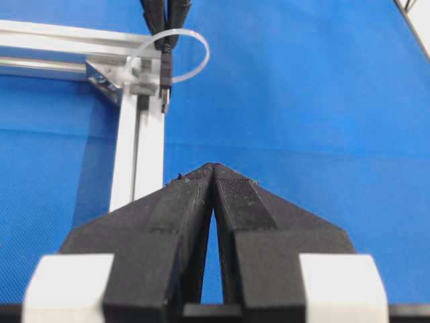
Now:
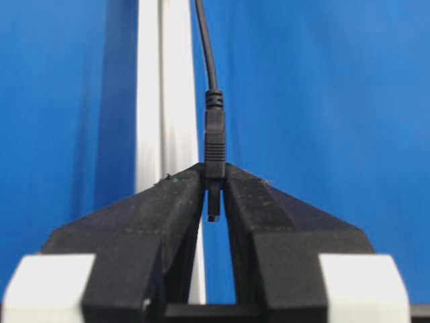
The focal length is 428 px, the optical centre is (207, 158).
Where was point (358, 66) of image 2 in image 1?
hidden
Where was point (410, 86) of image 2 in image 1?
[387, 257]
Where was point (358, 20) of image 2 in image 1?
[335, 183]
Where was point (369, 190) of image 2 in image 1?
out of view
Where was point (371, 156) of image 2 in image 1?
out of view
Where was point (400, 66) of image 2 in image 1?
[377, 235]
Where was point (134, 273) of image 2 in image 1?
on the gripper
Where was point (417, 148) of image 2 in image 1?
out of view
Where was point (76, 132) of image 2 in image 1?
hidden
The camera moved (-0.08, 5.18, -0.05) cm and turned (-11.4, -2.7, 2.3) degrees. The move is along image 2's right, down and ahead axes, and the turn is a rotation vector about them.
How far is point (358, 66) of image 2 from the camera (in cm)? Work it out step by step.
Same point in image 1: hidden, so can't triangulate
Estimated depth ≈ 28.5 cm
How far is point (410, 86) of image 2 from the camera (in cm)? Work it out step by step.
Same point in image 1: (387, 257)
Lens distortion: small
With the camera's turn undone = (387, 257) rotated by (11.4, 2.7, -2.3) degrees = (409, 164)
Disparity in y = 164 - 86 = 78 px
Pixels from centre = 164 - 158 = 6 px
Depth = (focal length × move down - pixels from centre × move ahead) / disparity = (428 × 5.18 - 6 × (-0.05)) / 78 = (2217.04 - (-0.3)) / 78 = 2217.34 / 78 = 28.4 cm
